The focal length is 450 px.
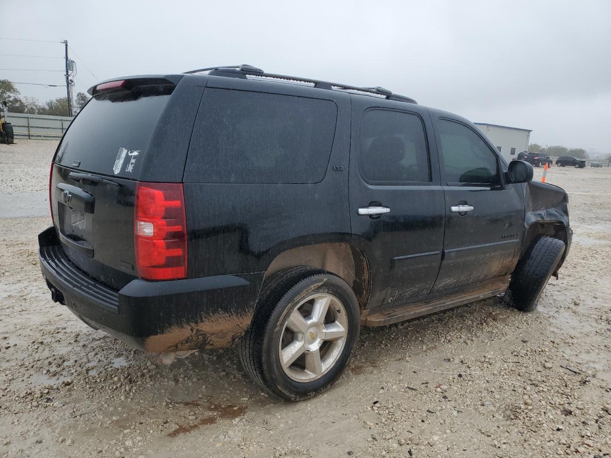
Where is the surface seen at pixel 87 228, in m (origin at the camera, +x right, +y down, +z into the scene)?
(-1.22, 0.00, 2.52)

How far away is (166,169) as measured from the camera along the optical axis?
2.14 metres

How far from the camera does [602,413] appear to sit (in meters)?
2.72

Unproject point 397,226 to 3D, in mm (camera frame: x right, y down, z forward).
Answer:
(613, -20, 3009)

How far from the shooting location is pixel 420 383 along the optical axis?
9.91 ft

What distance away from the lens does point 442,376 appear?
311cm

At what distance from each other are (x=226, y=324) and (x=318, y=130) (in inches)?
49.5

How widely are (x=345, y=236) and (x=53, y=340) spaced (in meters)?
2.40

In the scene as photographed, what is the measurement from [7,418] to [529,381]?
3.24m

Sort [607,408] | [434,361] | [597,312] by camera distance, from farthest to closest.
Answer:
[597,312] → [434,361] → [607,408]

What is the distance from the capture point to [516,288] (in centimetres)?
434

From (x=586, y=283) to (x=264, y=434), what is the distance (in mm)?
4724

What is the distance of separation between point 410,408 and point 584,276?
14.0 ft

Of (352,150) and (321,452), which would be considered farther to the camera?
(352,150)

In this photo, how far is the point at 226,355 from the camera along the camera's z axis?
3.30 metres

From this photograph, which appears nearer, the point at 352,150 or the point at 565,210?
the point at 352,150

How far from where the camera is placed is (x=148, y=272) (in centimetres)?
213

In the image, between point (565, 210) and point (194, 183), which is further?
point (565, 210)

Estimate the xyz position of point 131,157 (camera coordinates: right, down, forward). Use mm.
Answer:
(-865, -357, 2239)

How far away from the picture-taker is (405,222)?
3056 mm

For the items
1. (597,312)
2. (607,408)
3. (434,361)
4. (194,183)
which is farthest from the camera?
(597,312)

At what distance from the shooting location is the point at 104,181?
7.62 ft

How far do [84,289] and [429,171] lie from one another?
2.42 m
